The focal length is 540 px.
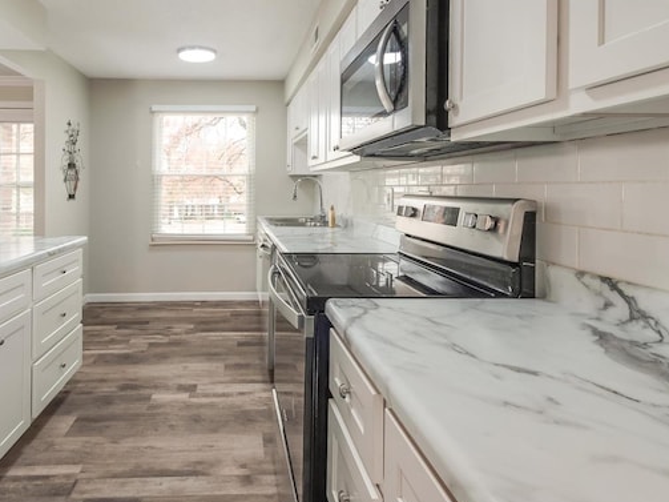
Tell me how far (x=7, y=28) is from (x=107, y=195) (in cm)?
261

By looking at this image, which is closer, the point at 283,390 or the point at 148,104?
the point at 283,390

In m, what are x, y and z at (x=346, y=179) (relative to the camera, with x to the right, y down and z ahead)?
(0.09, -0.55, 4.16)

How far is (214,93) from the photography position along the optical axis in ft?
18.7

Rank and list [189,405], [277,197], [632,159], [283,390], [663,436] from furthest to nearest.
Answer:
[277,197], [189,405], [283,390], [632,159], [663,436]

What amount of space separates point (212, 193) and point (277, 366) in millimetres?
3837

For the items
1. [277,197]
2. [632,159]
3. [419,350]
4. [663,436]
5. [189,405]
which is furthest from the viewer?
[277,197]

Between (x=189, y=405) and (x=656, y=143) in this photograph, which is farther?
(x=189, y=405)

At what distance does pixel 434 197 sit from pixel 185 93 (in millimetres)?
4432

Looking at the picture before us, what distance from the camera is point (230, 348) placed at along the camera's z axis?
13.3 feet

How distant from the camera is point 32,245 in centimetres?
270

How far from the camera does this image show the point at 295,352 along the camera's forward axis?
167 centimetres

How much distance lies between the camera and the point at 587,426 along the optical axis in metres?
0.64

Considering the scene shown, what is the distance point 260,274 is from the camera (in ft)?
16.2

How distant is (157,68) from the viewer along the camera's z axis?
5.15 m

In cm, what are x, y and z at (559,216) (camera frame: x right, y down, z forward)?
(57, -9, 139)

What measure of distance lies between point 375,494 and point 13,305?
1.85 m

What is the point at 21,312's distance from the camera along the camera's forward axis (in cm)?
225

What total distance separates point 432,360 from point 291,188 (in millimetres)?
5064

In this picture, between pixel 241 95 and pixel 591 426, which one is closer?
pixel 591 426

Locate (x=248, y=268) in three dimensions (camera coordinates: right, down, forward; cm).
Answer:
(-94, 19, 588)

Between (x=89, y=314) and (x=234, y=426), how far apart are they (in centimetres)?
304

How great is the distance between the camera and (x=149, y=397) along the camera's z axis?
119 inches
